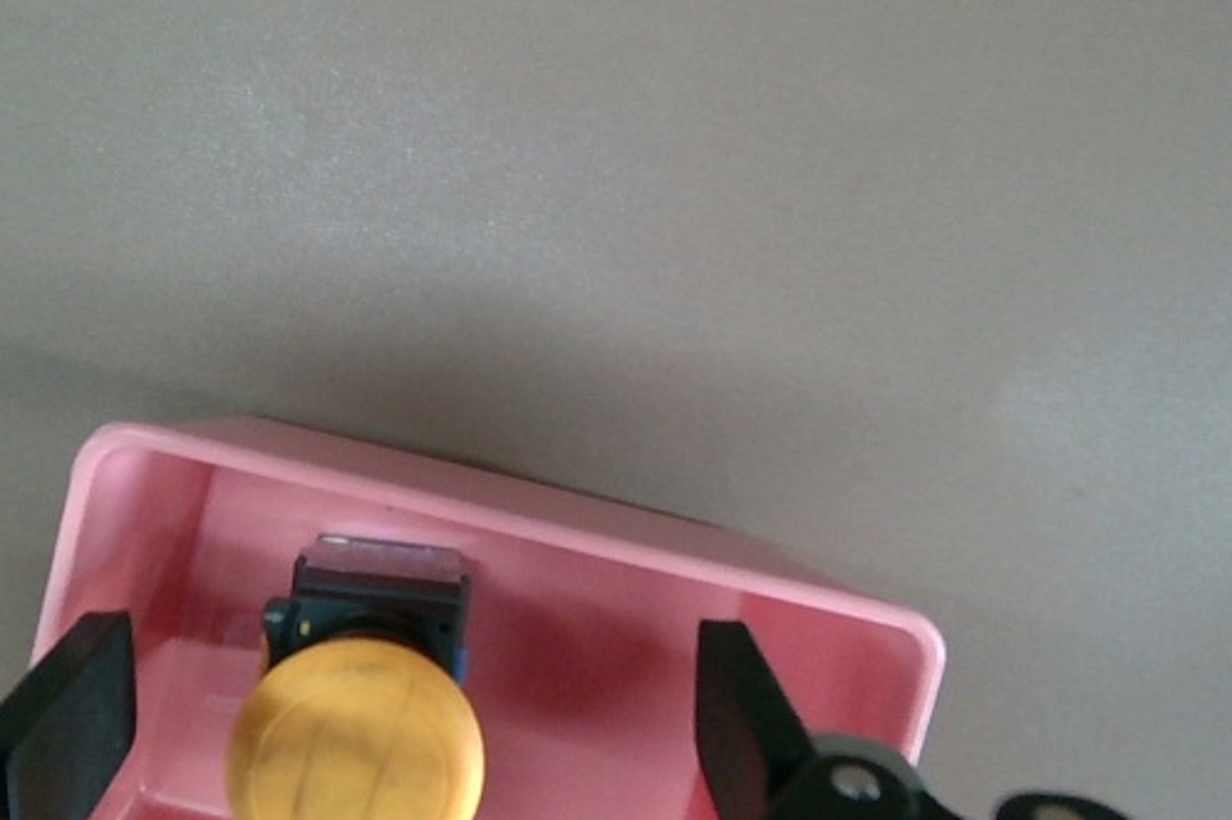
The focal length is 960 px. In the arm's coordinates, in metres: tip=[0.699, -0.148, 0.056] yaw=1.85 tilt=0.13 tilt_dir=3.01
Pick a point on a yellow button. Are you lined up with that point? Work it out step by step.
Yellow button: at (358, 761)
Going straight down, the gripper lands at: (424, 642)
Offset right in the picture ≈ -0.009 m
Offset up in the picture ≈ -0.009 m
Picture right, in the arm's axes = (cos(yaw), sin(yaw)) = (cos(1.85), sin(1.85)) = (-0.276, 0.961)
Picture up, in the arm's axes = (-sin(yaw), cos(yaw)) = (-0.961, -0.276)
Move = offset right × picture right + offset up × picture up = -0.009 × (-0.276, 0.961) + (-0.009) × (-0.961, -0.276) = (0.011, -0.006) m
Goal = tip + move = (0.699, -0.148) + (0.011, -0.006) = (0.710, -0.154) m
Distance to move = √(0.011² + (-0.006)²) = 0.013 m
Lined up (within 0.02 m)? 0.013 < 0.02, so yes
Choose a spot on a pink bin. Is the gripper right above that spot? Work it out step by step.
Pink bin: at (187, 523)
Going straight down, the gripper lands at: (424, 642)
Offset right in the picture ≈ -0.051 m
Offset up in the picture ≈ 0.010 m
Picture right, in the arm's axes = (cos(yaw), sin(yaw)) = (cos(1.85), sin(1.85)) = (-0.276, 0.961)
Picture up, in the arm's axes = (-sin(yaw), cos(yaw)) = (-0.961, -0.276)
Move = offset right × picture right + offset up × picture up = -0.051 × (-0.276, 0.961) + 0.010 × (-0.961, -0.276) = (0.004, -0.052) m
Goal = tip + move = (0.699, -0.148) + (0.004, -0.052) = (0.703, -0.200) m
Distance to move = √(0.004² + (-0.052)²) = 0.052 m
Lined up (within 0.02 m)? 0.052 ≥ 0.02, so no
